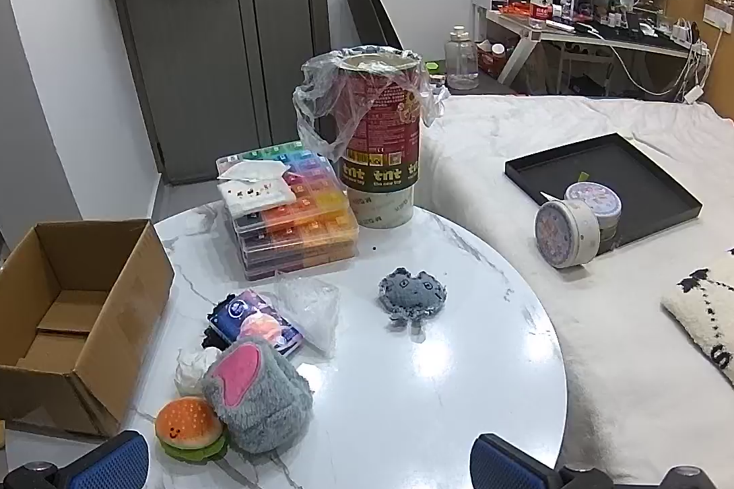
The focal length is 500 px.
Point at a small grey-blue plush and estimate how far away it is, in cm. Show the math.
Location: (410, 293)
Opposite edges: (380, 282), (435, 316)
Apparent span = √((435 - 380)² + (316 - 282)²) = 65 px
Physical span ≈ 6.6 cm
Depth = focal length × physical span / apparent span = 500 × 6.6 / 65 = 50.8 cm
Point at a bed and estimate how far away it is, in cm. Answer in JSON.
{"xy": [619, 353], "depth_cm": 74.2}
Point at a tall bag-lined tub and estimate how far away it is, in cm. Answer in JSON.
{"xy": [378, 133], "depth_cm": 51.9}
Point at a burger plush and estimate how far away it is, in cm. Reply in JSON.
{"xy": [190, 430], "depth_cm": 38.5}
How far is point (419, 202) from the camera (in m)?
1.322
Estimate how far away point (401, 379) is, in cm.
44.4
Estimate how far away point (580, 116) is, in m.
1.375
